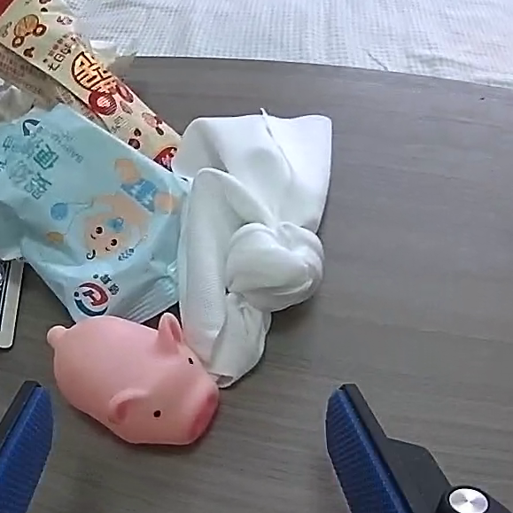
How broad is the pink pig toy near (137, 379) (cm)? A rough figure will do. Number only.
4

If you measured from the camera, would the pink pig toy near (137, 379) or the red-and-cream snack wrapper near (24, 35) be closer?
pink pig toy

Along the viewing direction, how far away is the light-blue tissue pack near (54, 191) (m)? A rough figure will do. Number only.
0.18

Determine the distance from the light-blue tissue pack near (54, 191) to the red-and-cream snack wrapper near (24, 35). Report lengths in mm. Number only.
73

